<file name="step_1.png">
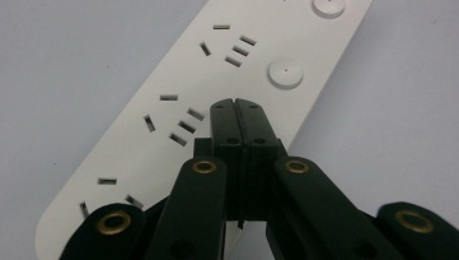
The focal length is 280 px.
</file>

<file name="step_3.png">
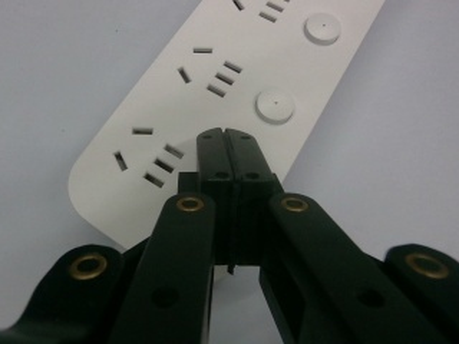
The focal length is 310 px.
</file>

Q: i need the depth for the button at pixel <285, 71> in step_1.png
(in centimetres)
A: 11.9 centimetres.
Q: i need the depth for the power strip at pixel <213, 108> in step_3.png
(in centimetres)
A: 11.8 centimetres.
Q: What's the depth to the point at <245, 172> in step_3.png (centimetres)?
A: 8.4 centimetres.
